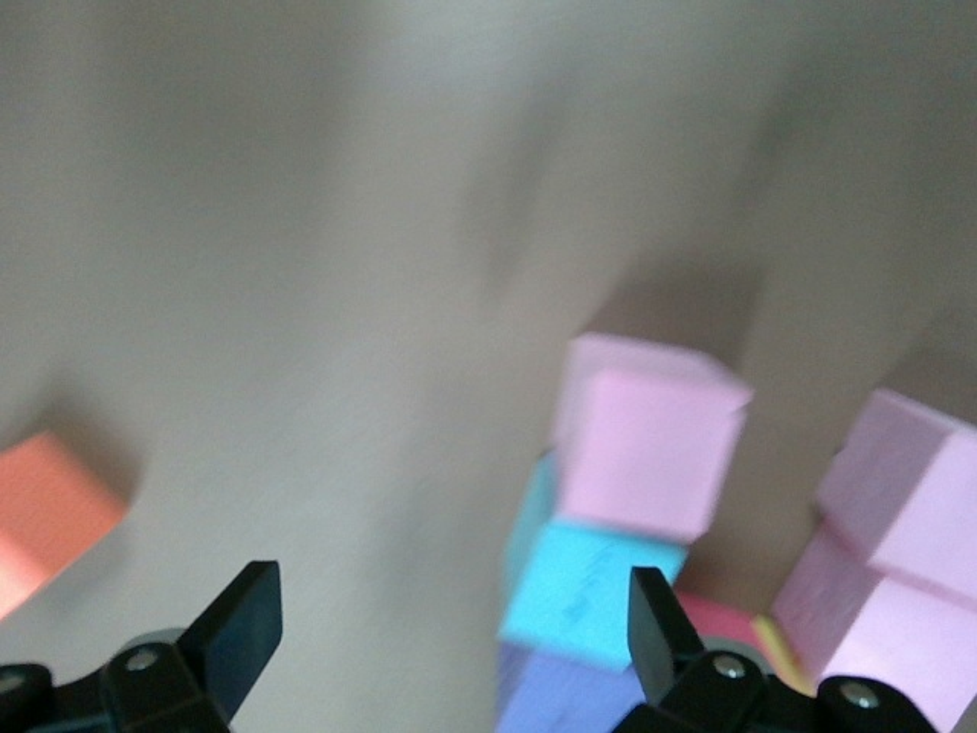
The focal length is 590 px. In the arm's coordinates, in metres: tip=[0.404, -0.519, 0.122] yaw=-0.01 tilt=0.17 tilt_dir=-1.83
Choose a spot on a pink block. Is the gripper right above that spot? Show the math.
Pink block: pixel (648, 443)
Going straight down, the gripper lands at: (482, 434)
Error right in the image ≈ 0.067 m
Error up in the image ≈ 0.018 m
Image right, in the arm's axes = (cos(yaw), sin(yaw)) = (cos(-0.01), sin(-0.01)) = (1.000, -0.010)
Image up, in the arm's axes = (-sin(yaw), cos(yaw)) = (0.010, 1.000)
Move = error right × image right + error up × image up = 0.067 × (1.000, -0.010) + 0.018 × (0.010, 1.000) = (0.067, 0.017) m
Goal = tip + move = (0.404, -0.519) + (0.067, 0.017) = (0.471, -0.502) m
Distance to move = √(0.067² + 0.017²) = 0.069 m
Lined up (within 0.02 m)? 0.069 ≥ 0.02, so no
